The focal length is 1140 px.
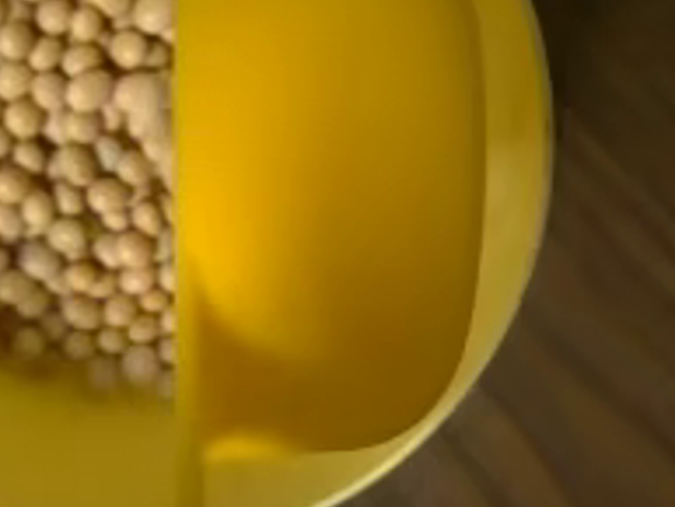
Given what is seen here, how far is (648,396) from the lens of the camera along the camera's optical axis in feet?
0.91

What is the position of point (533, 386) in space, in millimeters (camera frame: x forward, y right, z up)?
(270, 44, -31)

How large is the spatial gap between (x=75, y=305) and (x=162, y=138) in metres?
0.03

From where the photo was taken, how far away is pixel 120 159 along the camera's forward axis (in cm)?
19.3

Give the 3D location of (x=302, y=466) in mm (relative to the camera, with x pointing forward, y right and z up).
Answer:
(181, -6, -34)

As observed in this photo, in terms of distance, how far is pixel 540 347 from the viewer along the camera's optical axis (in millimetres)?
269

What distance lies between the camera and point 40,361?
0.652ft

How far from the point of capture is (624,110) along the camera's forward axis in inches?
10.35

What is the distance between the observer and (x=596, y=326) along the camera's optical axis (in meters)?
0.27

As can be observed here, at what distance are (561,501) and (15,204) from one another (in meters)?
0.15

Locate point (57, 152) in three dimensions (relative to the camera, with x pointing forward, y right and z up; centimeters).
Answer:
(19.1, -4.8, 1.7)

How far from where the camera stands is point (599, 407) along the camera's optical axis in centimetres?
27.4

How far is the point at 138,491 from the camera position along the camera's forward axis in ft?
0.60

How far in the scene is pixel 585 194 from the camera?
0.26 metres
